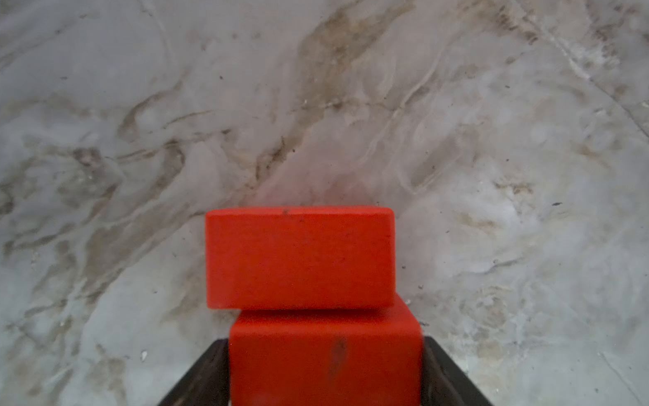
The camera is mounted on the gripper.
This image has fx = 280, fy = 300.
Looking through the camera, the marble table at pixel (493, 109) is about 115 mm away.
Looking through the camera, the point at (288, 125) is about 116 mm away.
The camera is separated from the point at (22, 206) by 118 mm.
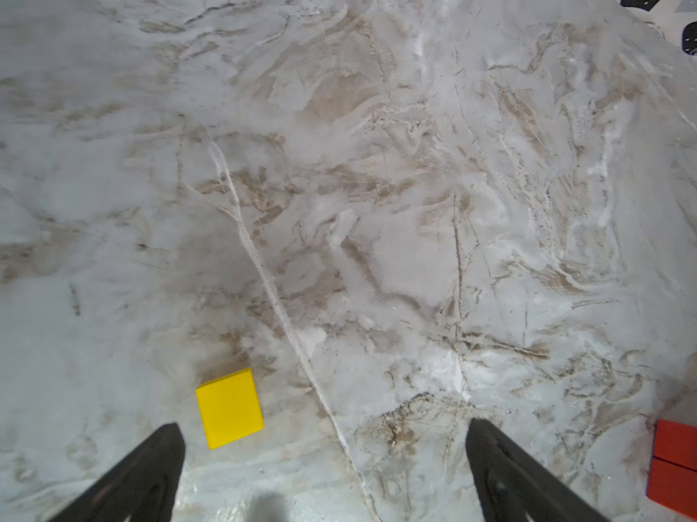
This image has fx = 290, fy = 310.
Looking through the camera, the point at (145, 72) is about 183 mm away.
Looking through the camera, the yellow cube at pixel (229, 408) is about 151 mm away.
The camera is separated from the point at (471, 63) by 270 mm.
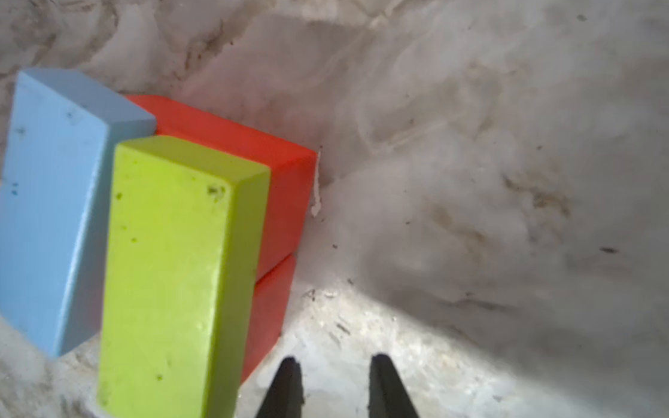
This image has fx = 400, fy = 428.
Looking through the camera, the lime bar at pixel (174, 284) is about 84 mm away.
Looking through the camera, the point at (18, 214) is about 97 mm away.
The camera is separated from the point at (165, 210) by 80 mm.
